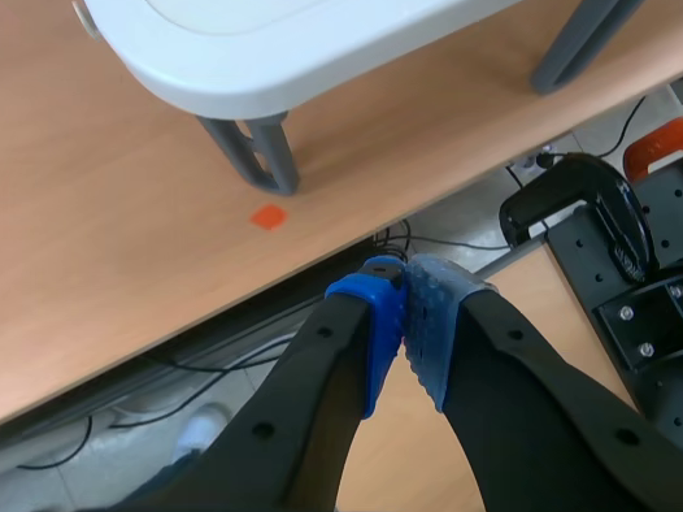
Seen from the camera, the spot at x=295, y=378 lies at a depth of 78 mm.
The camera depth at the spot at x=433, y=18 is 204 mm.
A straight line from the spot at x=433, y=18 to the spot at x=318, y=321 would be 158 mm long.
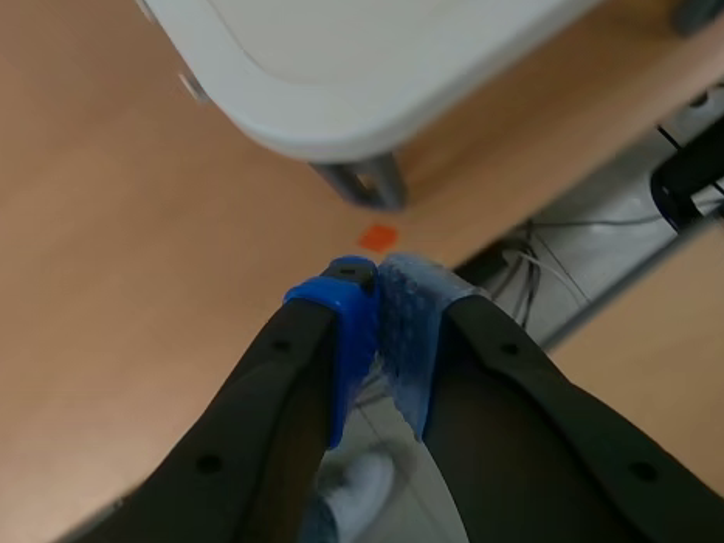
Seen from the camera, the spot at x=275, y=137 lies at a depth of 228 mm.
The camera depth at the spot at x=205, y=366 is 467 mm.
A straight line from the spot at x=62, y=376 to the spot at x=549, y=523 would be 492 mm long.
